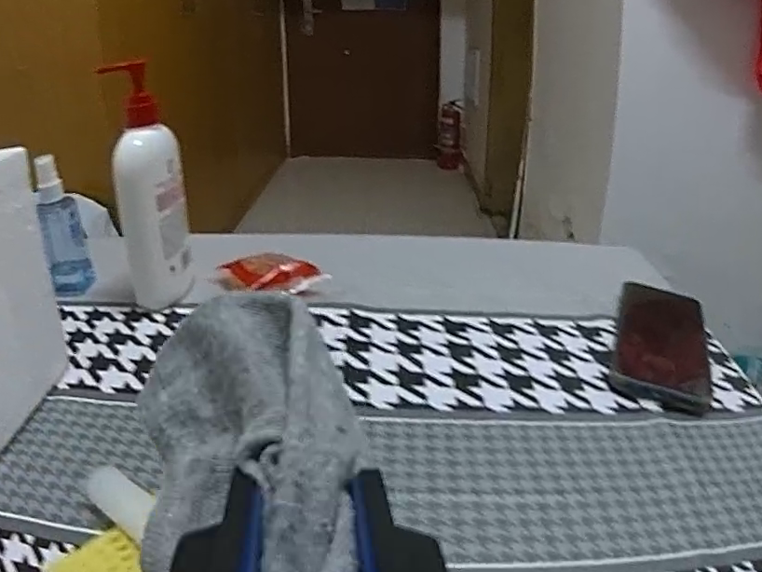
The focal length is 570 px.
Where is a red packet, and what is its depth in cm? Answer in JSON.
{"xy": [272, 272], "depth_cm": 44.8}
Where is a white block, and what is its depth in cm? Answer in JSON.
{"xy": [118, 496], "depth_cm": 25.9}
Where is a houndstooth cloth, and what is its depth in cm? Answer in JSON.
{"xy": [491, 356], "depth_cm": 38.3}
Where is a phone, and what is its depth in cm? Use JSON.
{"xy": [659, 347], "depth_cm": 35.8}
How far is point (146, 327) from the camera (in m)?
0.436
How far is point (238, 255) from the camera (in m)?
0.549
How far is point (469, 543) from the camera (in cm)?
24.9
